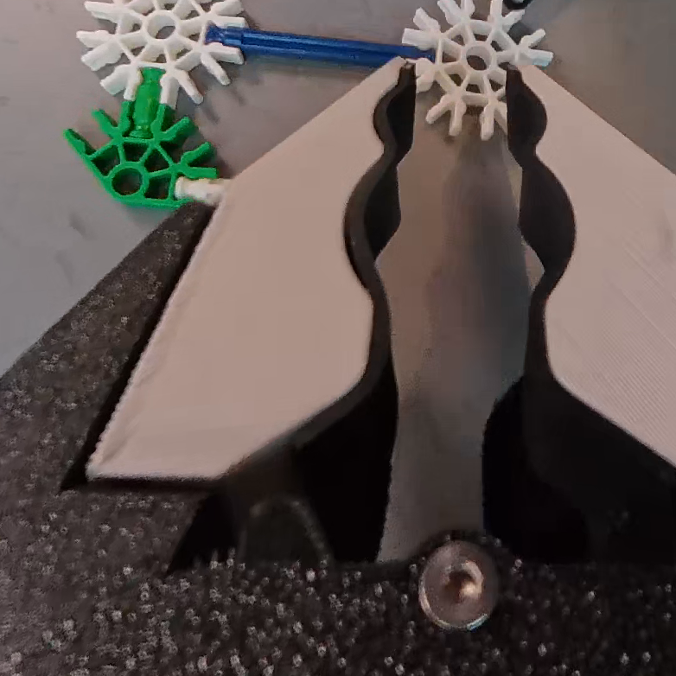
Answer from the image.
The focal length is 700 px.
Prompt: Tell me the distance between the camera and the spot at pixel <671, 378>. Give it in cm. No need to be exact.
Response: 7 centimeters

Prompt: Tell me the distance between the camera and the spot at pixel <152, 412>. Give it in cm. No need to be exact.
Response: 8 centimeters

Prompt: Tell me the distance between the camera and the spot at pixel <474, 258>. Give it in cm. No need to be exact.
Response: 16 centimeters

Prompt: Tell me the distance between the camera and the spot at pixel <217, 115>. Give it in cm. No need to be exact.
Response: 17 centimeters

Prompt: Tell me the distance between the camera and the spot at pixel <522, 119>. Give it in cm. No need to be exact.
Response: 12 centimeters

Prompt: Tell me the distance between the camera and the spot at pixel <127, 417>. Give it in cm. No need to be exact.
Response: 8 centimeters

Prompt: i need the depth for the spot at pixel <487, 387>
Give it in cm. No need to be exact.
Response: 16 centimeters

